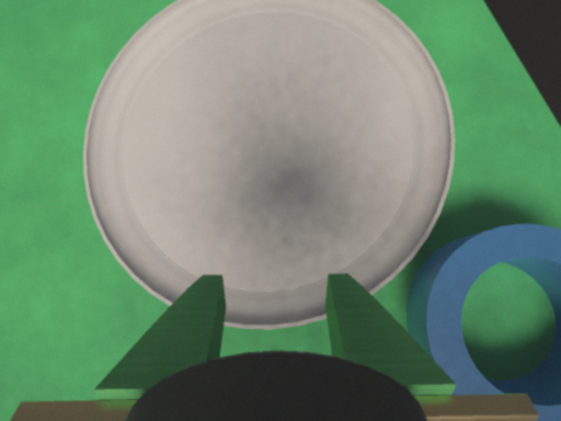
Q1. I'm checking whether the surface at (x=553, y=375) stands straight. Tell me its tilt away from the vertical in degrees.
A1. 0

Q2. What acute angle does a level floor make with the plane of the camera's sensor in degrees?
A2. 12

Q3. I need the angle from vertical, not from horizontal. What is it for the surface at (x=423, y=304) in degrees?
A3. 1

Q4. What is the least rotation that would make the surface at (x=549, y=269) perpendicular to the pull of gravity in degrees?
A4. 90

